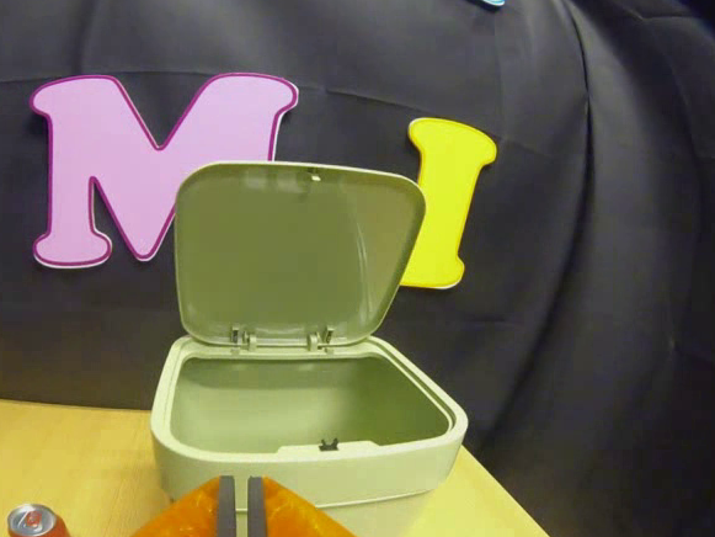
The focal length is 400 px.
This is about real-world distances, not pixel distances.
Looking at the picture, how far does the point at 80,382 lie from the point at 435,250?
25.26 inches

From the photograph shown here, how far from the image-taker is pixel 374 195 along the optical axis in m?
0.31

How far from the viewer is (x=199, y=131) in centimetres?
44.6

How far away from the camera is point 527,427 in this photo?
0.78 meters

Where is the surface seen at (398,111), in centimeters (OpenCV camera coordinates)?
(7.3, -25.5, 53.5)

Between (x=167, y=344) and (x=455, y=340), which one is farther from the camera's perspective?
(x=455, y=340)

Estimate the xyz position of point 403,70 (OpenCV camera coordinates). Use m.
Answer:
(0.089, -0.328, 0.520)

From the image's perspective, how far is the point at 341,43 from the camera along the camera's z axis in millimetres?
478

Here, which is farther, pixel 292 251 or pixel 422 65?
pixel 422 65

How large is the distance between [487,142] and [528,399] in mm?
601

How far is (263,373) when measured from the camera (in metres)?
0.36

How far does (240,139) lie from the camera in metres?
0.47

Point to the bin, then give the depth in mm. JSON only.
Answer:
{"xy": [313, 473], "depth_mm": 181}

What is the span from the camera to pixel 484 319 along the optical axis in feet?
2.38

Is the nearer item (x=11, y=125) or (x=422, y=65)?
(x=11, y=125)

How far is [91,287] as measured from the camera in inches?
17.99

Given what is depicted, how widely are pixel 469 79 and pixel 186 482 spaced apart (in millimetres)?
680

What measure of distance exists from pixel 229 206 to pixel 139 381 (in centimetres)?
45.3
